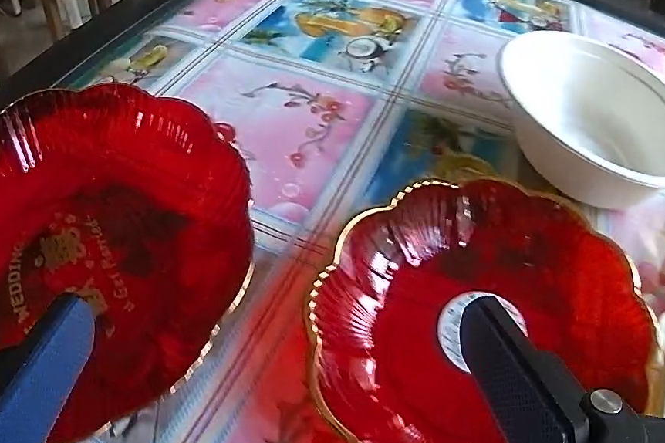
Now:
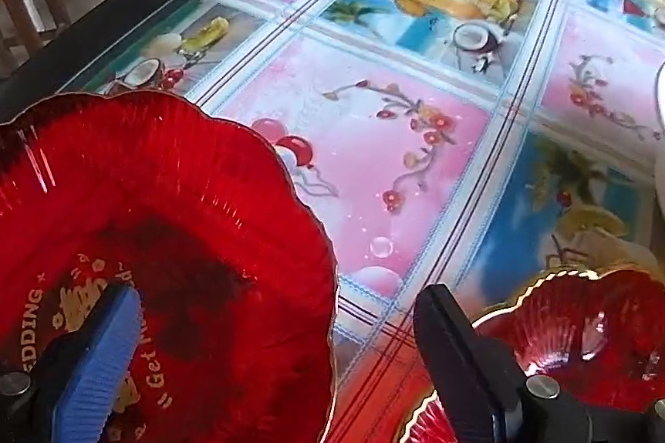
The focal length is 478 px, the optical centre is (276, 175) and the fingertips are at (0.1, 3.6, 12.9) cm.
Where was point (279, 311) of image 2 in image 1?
[215, 237]
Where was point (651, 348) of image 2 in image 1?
[522, 239]
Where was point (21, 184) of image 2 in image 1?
[9, 160]
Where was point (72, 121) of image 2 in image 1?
[49, 114]
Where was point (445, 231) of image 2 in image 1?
[340, 177]
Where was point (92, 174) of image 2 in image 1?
[64, 156]
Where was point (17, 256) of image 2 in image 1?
[5, 216]
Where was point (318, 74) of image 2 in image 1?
[239, 81]
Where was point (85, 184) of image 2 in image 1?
[59, 162]
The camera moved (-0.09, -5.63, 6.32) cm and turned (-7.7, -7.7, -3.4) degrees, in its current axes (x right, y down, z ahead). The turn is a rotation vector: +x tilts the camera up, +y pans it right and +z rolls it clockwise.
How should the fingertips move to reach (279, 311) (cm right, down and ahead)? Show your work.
Match in image 1: (215, 237)
Lens distortion: small
Corrected for the turn = (215, 237) rotated by (7.7, 7.7, 3.4) degrees = (278, 170)
Parallax in y = 170 - 311 = -141 px
Pixels from centre = 170 - 175 = -5 px
Depth = (focal length · move down - pixels from centre · move ahead) / parallax = (478 · (-5.63) - (-5) · 6.32) / (-141) = (-2691.14 - (-31.6)) / (-141) = -2659.54 / (-141) = 18.9 cm
Right of the camera = (x - centre x) · depth / focal length = (279 - 276) · 18.9 / 478 = 0.1 cm
Down from the camera = (y - centre y) · depth / focal length = (311 - 175) · 18.9 / 478 = 5.4 cm
From the fingertips = (right, down, depth) - fingertips = (0.1, 5.4, 18.9) - (0.1, 3.6, 12.9) = (0.0, 1.8, 6.0) cm
Is that point where the fingertips would close? no
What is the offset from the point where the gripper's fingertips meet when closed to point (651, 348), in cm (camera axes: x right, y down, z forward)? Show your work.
Match in image 1: (522, 239)
Lens distortion: too large to triangulate
Depth by eye ≈ 13.7 cm
Right of the camera ≈ 15.0 cm
Down from the camera ≈ 6.9 cm
From the fingertips = (right, down, depth) - fingertips = (15.0, 6.9, 13.7) - (0.1, 3.6, 12.9) = (14.9, 3.3, 0.8) cm
Is that point where the fingertips would close? no
